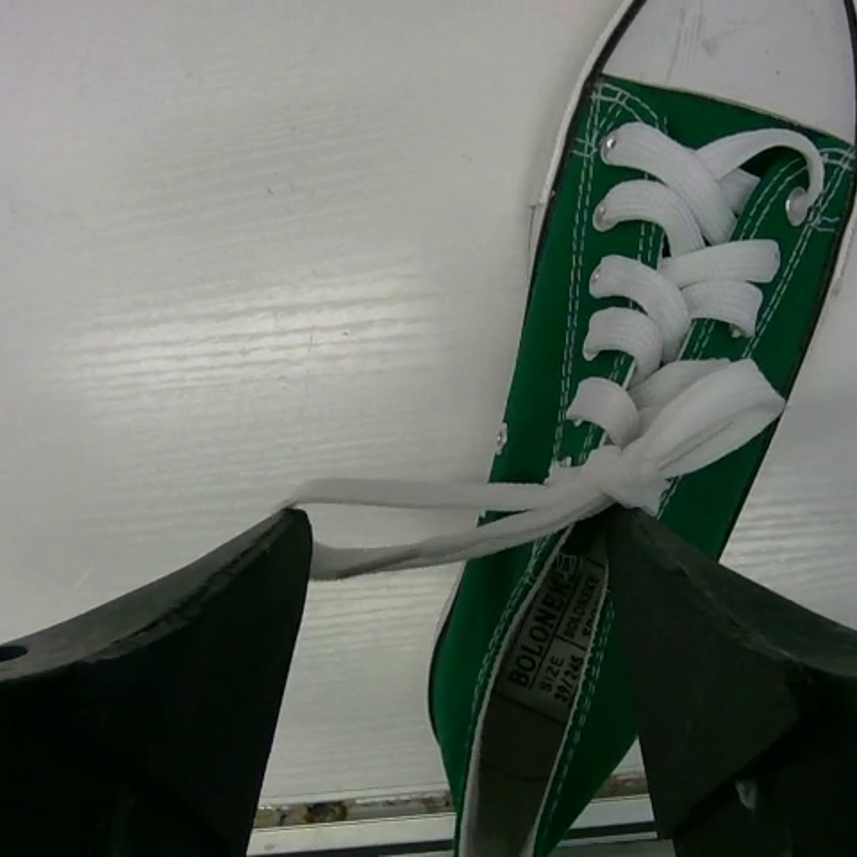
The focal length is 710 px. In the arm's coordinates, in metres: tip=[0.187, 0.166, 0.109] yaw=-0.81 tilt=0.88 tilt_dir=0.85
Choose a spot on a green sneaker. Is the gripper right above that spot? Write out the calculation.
Green sneaker: pixel (706, 174)
Where the gripper would land: (472, 511)
Gap right in the image ~ 0.057 m
Gap up in the image ~ 0.081 m
Image right, in the arm's axes = (cos(yaw), sin(yaw)) = (cos(-0.81), sin(-0.81)) = (0.689, -0.724)
Image up, in the arm's axes = (-sin(yaw), cos(yaw)) = (0.724, 0.689)
Move = gap right * image right + gap up * image up = 0.057 * (0.689, -0.724) + 0.081 * (0.724, 0.689) = (0.098, 0.015) m
Target = tip + move = (0.187, 0.166) + (0.098, 0.015) = (0.285, 0.181) m
Distance to move = sqrt(0.098**2 + 0.015**2) = 0.099 m
Lined up (within 0.02 m)? 0.099 >= 0.02, so no
